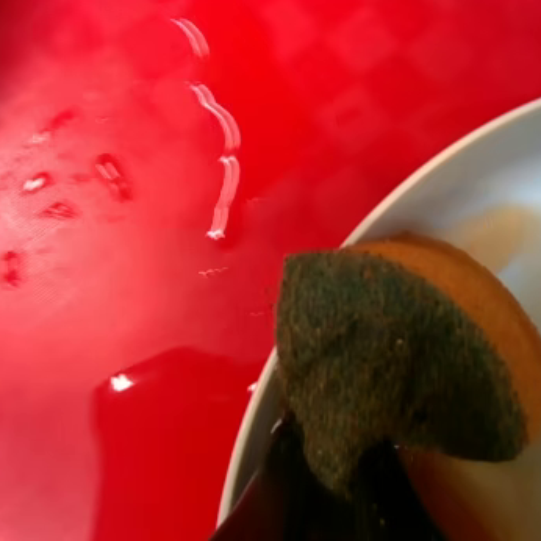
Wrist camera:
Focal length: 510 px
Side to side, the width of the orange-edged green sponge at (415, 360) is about 3.7 cm.
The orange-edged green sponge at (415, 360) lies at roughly 8.4 cm from the camera.
